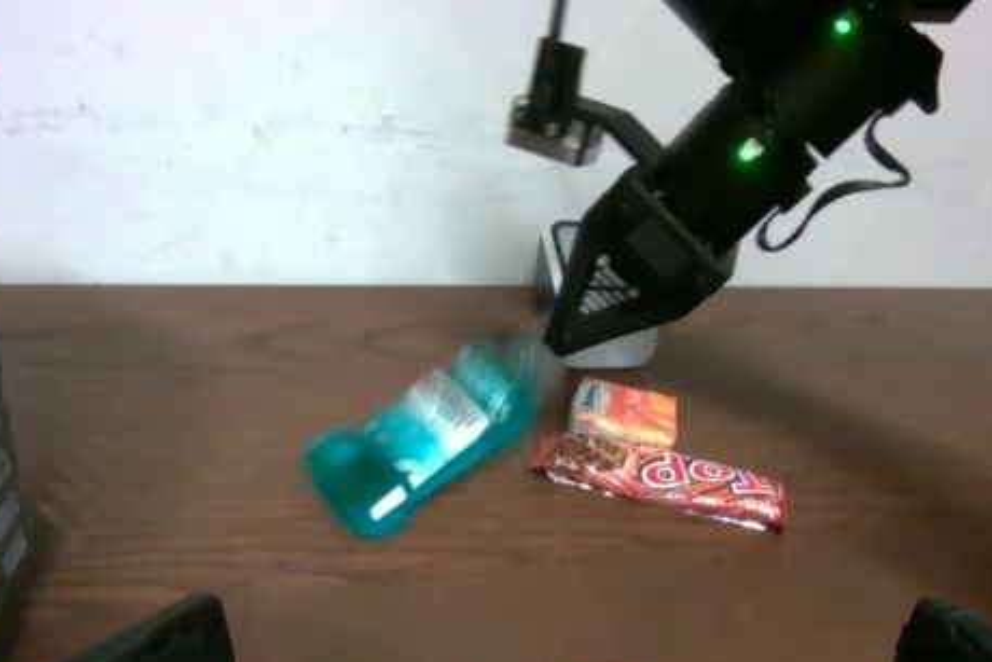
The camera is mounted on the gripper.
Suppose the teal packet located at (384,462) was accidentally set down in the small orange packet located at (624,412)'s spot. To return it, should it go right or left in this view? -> Left.
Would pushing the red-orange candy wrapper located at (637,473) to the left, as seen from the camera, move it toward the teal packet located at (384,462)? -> Yes.
